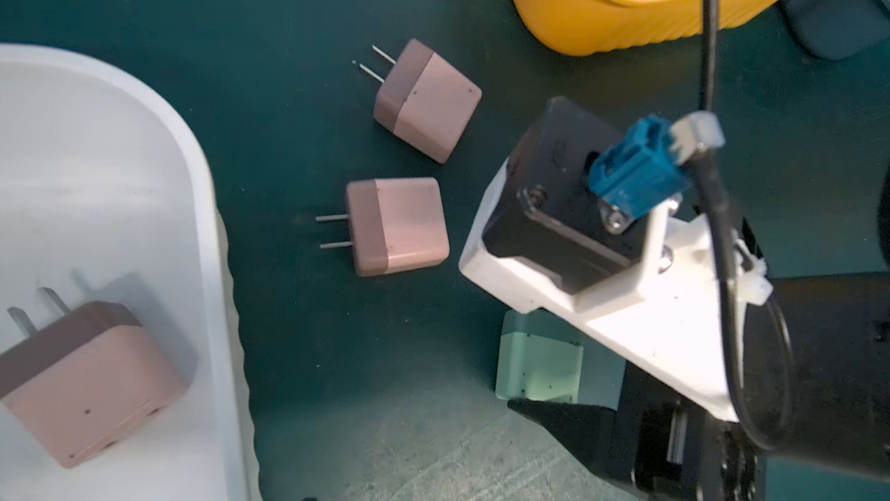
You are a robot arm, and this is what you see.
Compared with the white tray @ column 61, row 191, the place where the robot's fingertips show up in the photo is lower.
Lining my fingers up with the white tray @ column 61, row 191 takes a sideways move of 17.8 centimeters left.
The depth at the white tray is 17.2 centimeters.
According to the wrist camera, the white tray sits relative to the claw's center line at 3.5 centimeters up.
